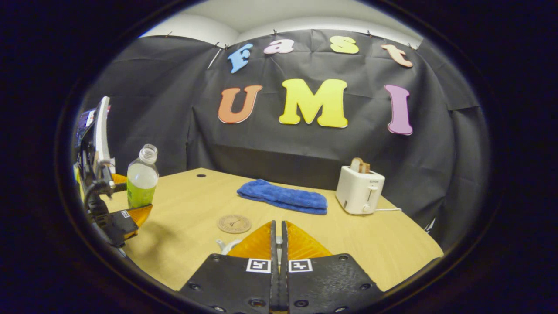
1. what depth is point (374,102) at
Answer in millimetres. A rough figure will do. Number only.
516
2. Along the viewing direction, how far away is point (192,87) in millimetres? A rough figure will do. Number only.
850
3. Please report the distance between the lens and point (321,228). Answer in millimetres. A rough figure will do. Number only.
347
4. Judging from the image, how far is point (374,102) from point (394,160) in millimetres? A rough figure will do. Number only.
341
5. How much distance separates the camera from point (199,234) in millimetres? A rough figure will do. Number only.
247
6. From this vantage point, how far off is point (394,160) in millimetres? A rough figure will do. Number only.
506
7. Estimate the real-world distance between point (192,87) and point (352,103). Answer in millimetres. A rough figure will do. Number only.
1205
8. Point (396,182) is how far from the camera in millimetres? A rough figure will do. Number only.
509
